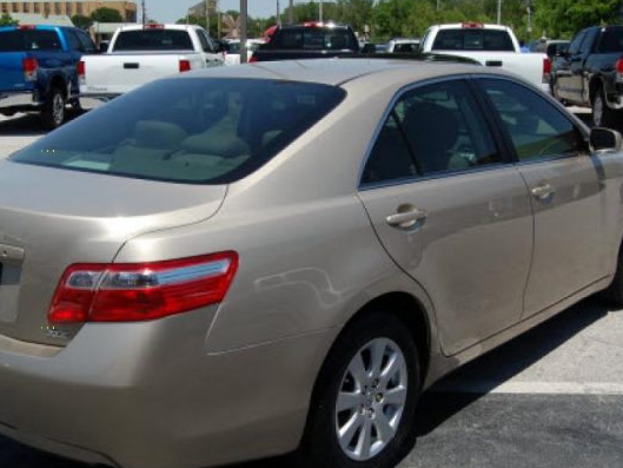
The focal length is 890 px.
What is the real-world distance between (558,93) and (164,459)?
18.7m

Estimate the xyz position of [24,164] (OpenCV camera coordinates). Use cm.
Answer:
(-119, -29, 365)

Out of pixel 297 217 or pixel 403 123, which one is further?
pixel 403 123

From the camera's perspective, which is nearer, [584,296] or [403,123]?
[403,123]

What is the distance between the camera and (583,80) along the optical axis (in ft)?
56.9

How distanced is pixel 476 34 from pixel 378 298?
15143 millimetres

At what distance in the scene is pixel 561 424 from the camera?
4.17 m

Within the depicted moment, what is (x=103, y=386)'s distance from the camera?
8.93ft

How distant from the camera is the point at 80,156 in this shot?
144 inches

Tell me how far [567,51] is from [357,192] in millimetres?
17261

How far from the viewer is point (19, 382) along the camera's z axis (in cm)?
287

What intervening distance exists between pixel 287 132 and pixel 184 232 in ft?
2.56

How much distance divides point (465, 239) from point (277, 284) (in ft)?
3.96

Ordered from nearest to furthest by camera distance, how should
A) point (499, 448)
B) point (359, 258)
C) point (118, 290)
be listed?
point (118, 290) < point (359, 258) < point (499, 448)

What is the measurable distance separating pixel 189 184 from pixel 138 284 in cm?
56

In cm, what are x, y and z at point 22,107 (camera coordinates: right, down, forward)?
(-542, -237, 1662)

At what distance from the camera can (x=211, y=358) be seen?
9.28ft

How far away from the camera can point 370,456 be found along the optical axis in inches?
138

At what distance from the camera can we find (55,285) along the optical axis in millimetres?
2852

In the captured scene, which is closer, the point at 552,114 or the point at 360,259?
the point at 360,259

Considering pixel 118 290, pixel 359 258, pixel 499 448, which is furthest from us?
pixel 499 448

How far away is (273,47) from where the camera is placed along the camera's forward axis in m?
18.5

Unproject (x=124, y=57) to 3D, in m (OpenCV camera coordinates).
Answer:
(-3.23, -3.04, 15.36)
